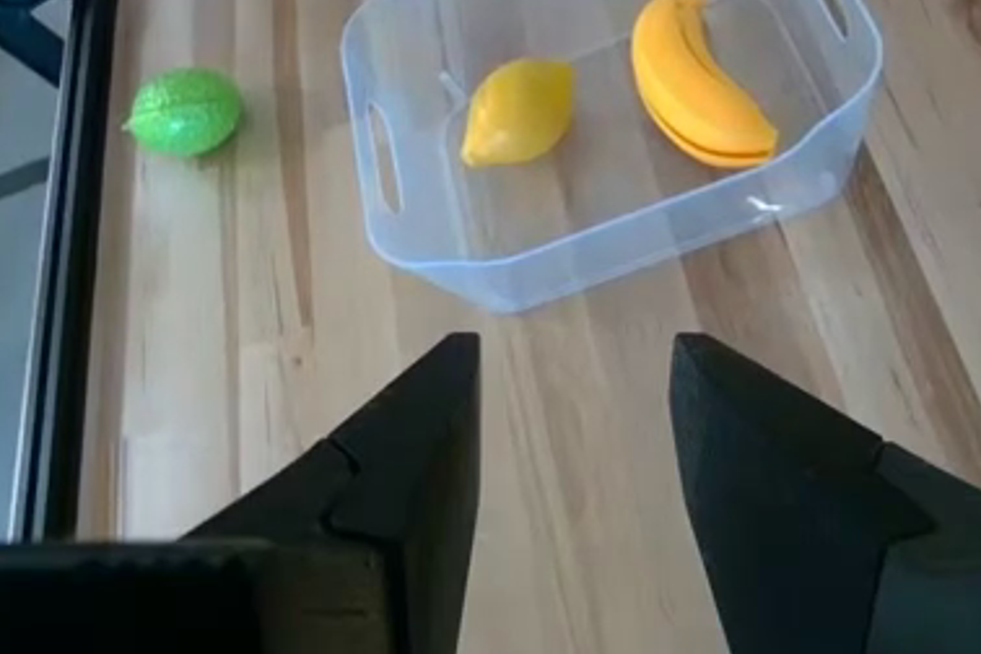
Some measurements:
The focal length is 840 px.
Input: I'm wondering whether the yellow lemon is less wide than 2.4 centimeters. Answer in JSON.
Output: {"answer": false}
Input: I want to know how far the yellow lemon at (517, 112) is from the banana at (696, 79). (in cm) Answer in JSON.
Output: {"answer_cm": 8.1}
